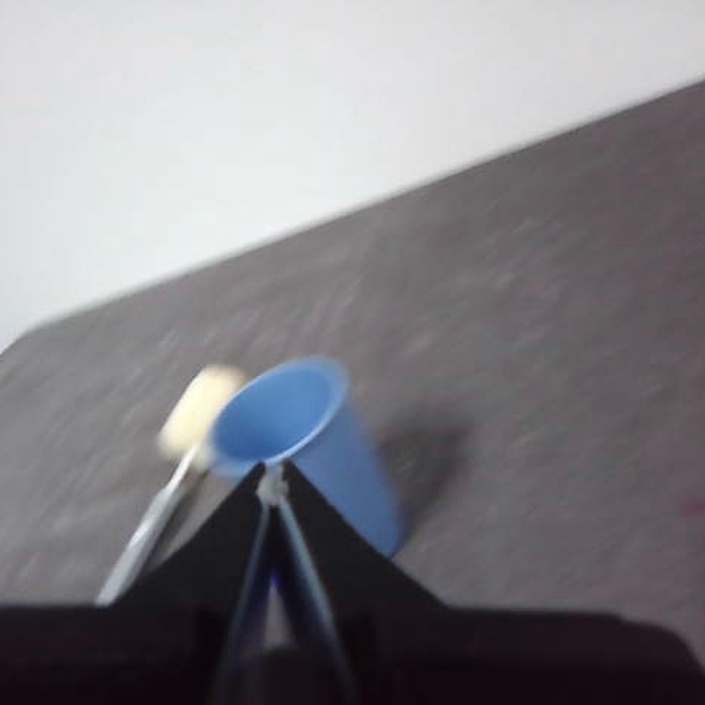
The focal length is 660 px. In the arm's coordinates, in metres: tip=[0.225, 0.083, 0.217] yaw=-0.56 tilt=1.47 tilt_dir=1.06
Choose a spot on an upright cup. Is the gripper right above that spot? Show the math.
Upright cup: pixel (307, 442)
Going straight down, the gripper lands: below the image
Offset right in the image ≈ -0.027 m
Offset up in the image ≈ 0.146 m
Image right, in the arm's axes = (cos(yaw), sin(yaw)) = (cos(-0.56), sin(-0.56)) = (0.847, -0.531)
Image up, in the arm's axes = (-sin(yaw), cos(yaw)) = (0.531, 0.847)
Move = offset right · image right + offset up · image up = -0.027 · (0.847, -0.531) + 0.146 · (0.531, 0.847) = (0.055, 0.138) m
New position = tip + move = (0.225, 0.083) + (0.055, 0.138) = (0.280, 0.221) m
Distance to move = √(0.055² + 0.138²) = 0.149 m
Lined up (within 0.02 m)? 0.149 ≥ 0.02, so no
